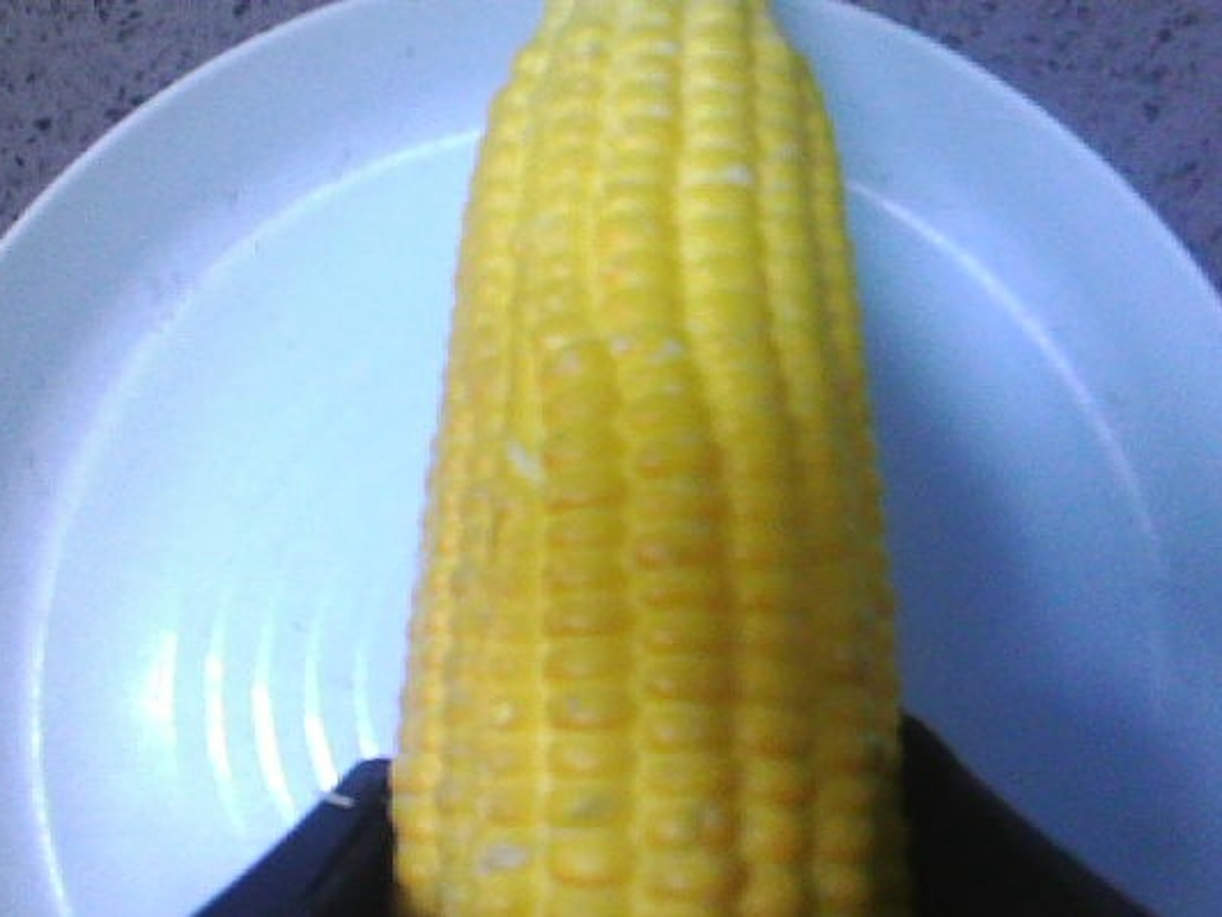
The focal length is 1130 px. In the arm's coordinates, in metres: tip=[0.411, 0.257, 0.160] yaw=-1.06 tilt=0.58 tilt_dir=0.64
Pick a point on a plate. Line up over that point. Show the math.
Plate: pixel (168, 412)
Spot straight below the gripper: (658, 835)
Error right in the picture ≈ -0.070 m
Error up in the picture ≈ 0.057 m
Picture right, in the arm's axes = (cos(yaw), sin(yaw)) = (cos(-1.06), sin(-1.06)) = (0.489, -0.872)
Picture up, in the arm's axes = (-sin(yaw), cos(yaw)) = (0.872, 0.489)
Move = error right × picture right + error up × picture up = -0.070 × (0.489, -0.872) + 0.057 × (0.872, 0.489) = (0.015, 0.089) m
Goal = tip + move = (0.411, 0.257) + (0.015, 0.089) = (0.426, 0.346) m
Length of the move = √(0.015² + 0.089²) = 0.090 m
Lined up before moving (within 0.02 m)? 0.090 ≥ 0.02, so no
